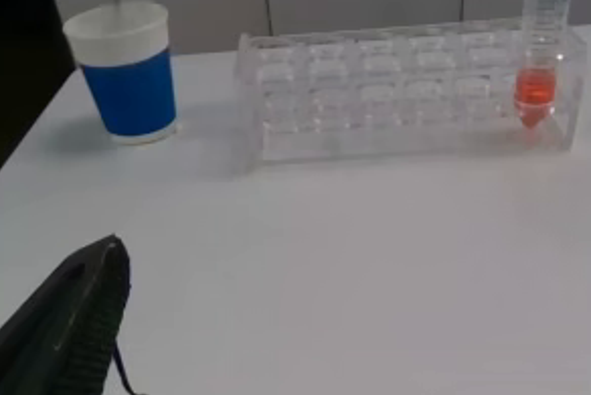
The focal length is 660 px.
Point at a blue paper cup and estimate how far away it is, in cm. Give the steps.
Location: (118, 37)
Endpoints: (113, 5), (125, 143)
Size in the image = sqrt((125 - 113)^2 + (143 - 5)^2) = 139 px
True size: about 10.7 cm
Distance from the camera = focal length * true size / size in the image = 660 * 10.7 / 139 = 50.8 cm
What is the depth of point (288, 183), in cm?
46.5
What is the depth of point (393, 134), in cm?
47.4
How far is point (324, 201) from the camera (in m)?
0.445
